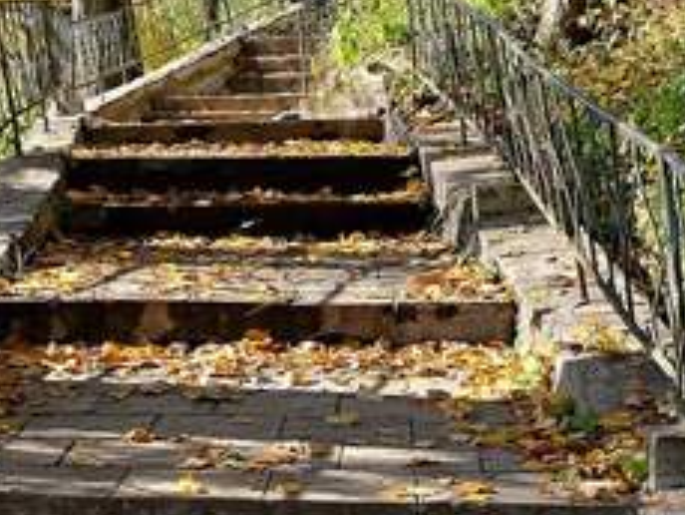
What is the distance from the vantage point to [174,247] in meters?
7.96

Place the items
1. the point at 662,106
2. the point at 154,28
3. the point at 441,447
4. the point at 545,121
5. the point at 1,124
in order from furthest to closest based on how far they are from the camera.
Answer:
the point at 154,28 → the point at 1,124 → the point at 662,106 → the point at 545,121 → the point at 441,447

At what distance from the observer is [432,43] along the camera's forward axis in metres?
10.3

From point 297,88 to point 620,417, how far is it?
31.1 feet

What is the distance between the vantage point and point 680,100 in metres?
7.77

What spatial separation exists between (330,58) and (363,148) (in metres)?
4.17

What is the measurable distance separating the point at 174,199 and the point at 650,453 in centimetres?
452

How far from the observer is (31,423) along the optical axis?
531cm

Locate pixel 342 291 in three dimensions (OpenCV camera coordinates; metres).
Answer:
(0.00, 0.15, 6.75)

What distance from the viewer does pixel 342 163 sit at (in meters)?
8.86

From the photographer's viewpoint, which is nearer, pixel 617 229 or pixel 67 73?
pixel 617 229

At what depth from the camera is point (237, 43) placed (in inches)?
632

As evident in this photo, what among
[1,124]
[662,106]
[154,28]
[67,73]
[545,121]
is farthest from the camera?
[154,28]

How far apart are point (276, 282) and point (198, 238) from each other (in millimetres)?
1334

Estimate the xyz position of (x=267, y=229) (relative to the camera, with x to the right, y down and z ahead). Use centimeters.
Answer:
(-40, -15, 833)

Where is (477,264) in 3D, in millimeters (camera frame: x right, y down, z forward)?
(603, 33, 7208)

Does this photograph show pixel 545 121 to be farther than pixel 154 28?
No

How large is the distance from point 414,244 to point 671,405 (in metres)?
3.23

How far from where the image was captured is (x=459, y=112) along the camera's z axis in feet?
30.7

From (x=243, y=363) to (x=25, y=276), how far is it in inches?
60.9

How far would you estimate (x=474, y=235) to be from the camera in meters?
7.41

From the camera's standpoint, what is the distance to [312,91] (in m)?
12.8
